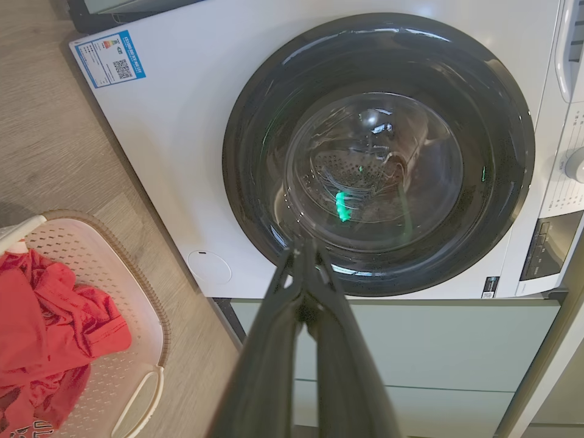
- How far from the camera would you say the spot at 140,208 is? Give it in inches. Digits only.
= 25.5
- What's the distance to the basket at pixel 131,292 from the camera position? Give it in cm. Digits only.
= 46.6
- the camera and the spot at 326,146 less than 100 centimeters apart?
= yes
